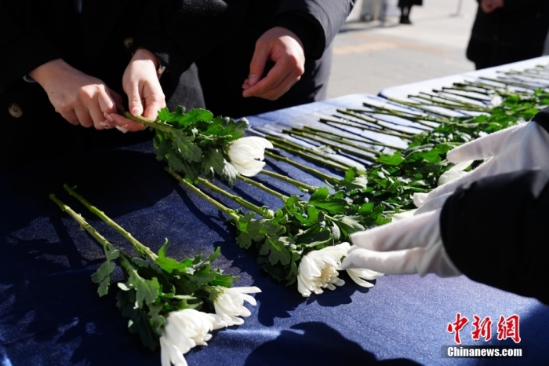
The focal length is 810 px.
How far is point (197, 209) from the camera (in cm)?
170.9
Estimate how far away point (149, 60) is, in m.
1.759
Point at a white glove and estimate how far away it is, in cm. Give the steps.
Pixel: (402, 247)
Endpoints: (349, 250), (443, 247)
Size in pixels = √((443 - 349)² + (250 - 247)²) = 94 px
Physical size ≈ 14.2 cm
Distance from the camera = focal length × physical size / size in pixels = 810 × 14.2 / 94 = 122.4 cm
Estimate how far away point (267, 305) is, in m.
1.392
